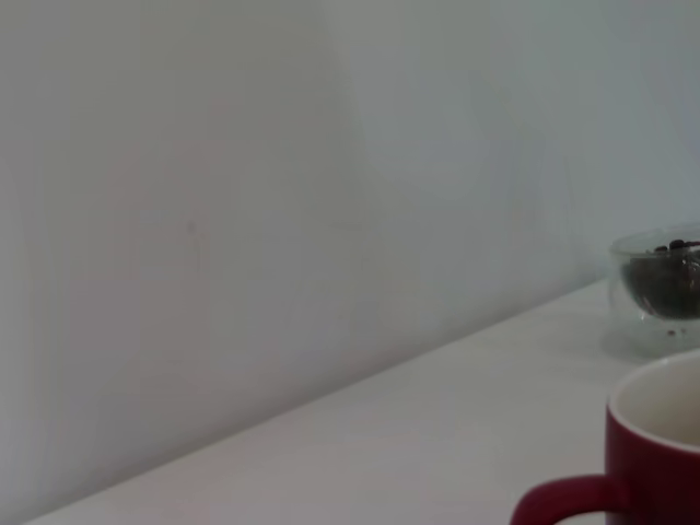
[request] Which is the more distant of the point at (461, 508) and the point at (84, 412)?
[reply] the point at (84, 412)
[request] For this image, determine the depth of the point at (564, 130). Measure in centimetres.
[reply] around 71.1 centimetres
[request] Distance of the point at (573, 385) from the lens in centimetres?
[reply] around 48.9 centimetres
[request] What's the z-distance of the point at (289, 59) from the camera in centimetres?
[reply] around 53.7 centimetres
[request] distance camera the point at (319, 170)
Measure in centimetres.
[reply] around 55.9 centimetres
[request] How far off is the point at (139, 331) from whoever took this picture in centimetres?
[reply] around 49.1 centimetres
[request] If I drew a straight line from the point at (84, 412) to the point at (564, 130), how long would it be in centimetres?
[reply] around 53.9 centimetres
